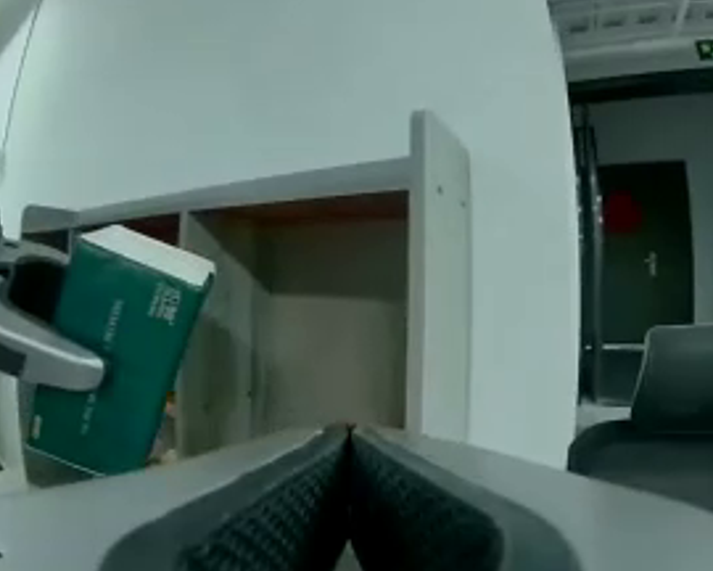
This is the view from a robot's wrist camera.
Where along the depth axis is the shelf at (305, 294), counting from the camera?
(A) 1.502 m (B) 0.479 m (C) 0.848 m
B
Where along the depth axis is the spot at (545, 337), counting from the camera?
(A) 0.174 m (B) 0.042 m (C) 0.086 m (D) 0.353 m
D
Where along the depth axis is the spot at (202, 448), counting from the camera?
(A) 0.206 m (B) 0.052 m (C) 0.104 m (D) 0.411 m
D
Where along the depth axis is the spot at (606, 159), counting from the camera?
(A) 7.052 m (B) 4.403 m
B
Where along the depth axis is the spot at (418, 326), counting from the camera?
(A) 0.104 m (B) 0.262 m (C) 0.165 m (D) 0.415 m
B
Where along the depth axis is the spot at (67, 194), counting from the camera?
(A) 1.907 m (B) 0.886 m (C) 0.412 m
B
